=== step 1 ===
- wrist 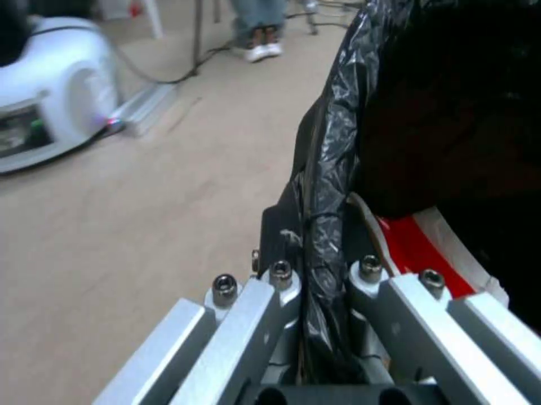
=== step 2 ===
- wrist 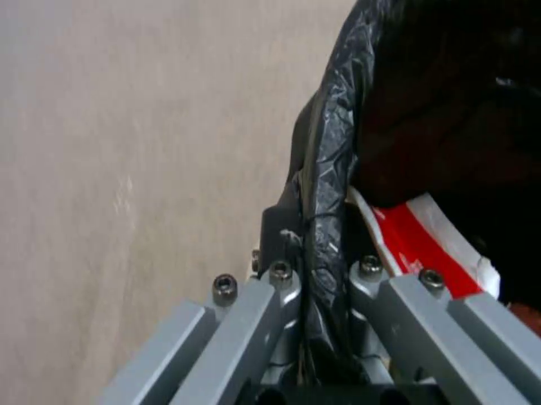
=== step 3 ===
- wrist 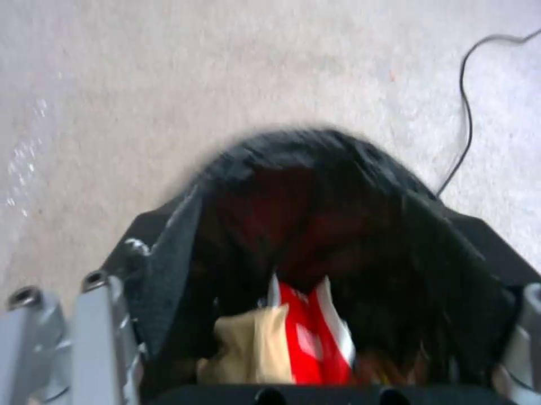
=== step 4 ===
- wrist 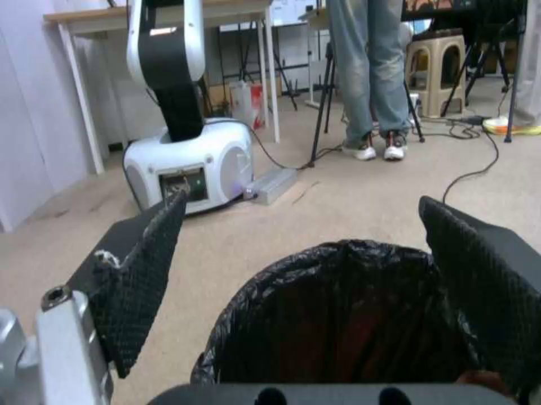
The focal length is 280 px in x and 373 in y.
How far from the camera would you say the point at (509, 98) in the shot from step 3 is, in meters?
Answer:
0.822
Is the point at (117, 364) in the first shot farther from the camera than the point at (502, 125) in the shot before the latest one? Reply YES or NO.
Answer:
NO
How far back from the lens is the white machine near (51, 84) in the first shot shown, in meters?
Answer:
0.753
